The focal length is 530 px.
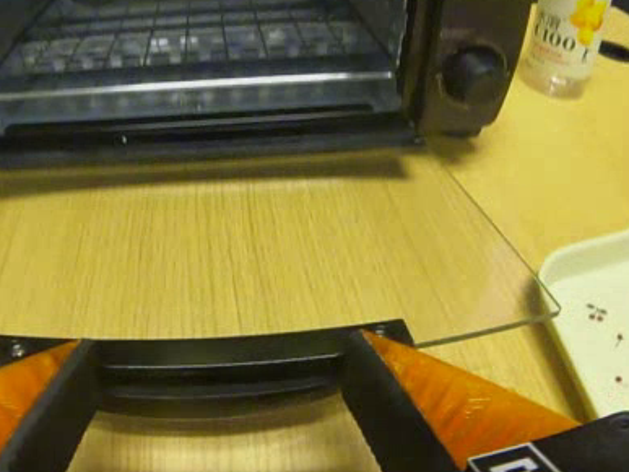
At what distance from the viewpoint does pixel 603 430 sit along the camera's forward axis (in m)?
0.09

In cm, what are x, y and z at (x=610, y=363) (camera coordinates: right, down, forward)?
(13.1, 7.1, 19.8)

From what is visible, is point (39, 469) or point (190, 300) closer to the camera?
point (39, 469)

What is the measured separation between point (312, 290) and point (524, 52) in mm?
294

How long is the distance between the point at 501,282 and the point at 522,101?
0.637 feet

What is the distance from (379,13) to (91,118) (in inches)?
7.06

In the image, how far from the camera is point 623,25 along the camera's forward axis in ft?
1.64

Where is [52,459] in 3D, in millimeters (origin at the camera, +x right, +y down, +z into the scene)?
(-58, 65, 103)

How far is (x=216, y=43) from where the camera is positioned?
0.31m

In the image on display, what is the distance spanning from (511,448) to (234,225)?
19.7cm

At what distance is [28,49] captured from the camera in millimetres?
283

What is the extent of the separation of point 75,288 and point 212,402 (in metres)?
0.10

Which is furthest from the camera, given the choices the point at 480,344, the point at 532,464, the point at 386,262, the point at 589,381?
the point at 386,262

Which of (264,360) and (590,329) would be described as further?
(590,329)

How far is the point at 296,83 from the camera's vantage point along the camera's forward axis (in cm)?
26.4

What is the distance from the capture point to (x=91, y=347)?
0.488 ft

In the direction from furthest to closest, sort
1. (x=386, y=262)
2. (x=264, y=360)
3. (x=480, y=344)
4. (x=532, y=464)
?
(x=386, y=262)
(x=480, y=344)
(x=264, y=360)
(x=532, y=464)

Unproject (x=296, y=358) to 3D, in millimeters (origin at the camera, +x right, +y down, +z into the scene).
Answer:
(-5, 45, 163)

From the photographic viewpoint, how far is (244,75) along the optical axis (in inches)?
10.99

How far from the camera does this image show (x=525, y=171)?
303 millimetres

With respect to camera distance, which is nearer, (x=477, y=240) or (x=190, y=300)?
(x=190, y=300)

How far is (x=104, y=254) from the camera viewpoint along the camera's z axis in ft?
0.78

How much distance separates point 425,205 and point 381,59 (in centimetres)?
9.6
